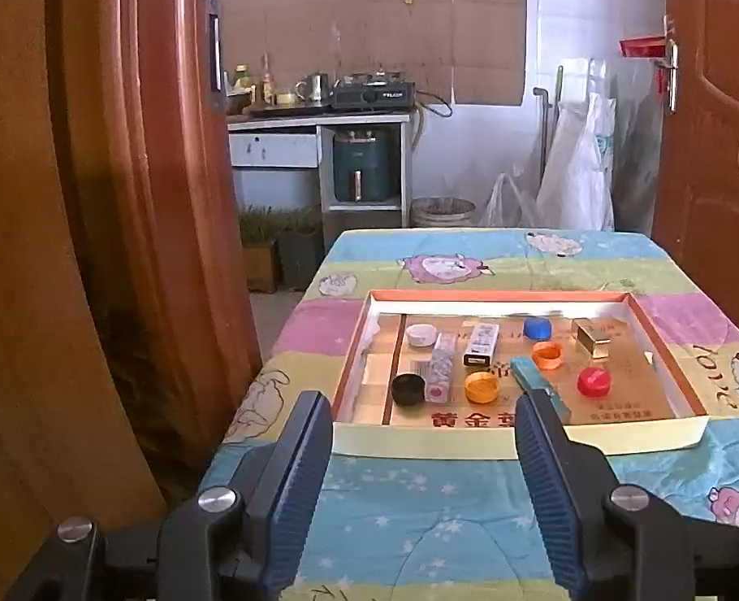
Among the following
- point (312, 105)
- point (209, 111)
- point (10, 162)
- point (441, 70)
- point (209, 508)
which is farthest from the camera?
point (441, 70)

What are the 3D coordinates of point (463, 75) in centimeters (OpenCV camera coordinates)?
(41.1, -102.5, 208.0)

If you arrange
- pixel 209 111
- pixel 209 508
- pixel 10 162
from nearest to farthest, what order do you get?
pixel 209 508 → pixel 10 162 → pixel 209 111

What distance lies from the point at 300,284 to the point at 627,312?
1738mm

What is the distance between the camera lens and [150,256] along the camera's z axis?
32.2 cm

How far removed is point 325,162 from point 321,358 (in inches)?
60.04

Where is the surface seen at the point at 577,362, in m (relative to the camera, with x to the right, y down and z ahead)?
(0.197, 0.061, 0.444)

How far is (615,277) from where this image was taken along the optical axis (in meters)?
0.623

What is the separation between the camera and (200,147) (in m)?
0.352

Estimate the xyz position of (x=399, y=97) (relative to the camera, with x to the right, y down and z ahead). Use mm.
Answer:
(97, -731, 1702)

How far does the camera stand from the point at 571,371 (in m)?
0.432

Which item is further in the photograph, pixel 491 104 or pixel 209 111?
pixel 491 104

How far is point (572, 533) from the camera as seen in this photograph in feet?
0.234

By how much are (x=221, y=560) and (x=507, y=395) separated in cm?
37.6

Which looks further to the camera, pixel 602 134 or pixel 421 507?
pixel 602 134

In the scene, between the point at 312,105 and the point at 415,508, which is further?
the point at 312,105

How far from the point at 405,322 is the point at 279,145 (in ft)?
4.852

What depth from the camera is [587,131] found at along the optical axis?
143.7cm

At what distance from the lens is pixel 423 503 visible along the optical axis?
32.2 centimetres

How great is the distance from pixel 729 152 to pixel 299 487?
1.060 m

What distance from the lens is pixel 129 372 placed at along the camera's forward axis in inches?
12.51

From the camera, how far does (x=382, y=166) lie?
193.1cm

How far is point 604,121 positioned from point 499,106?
732mm
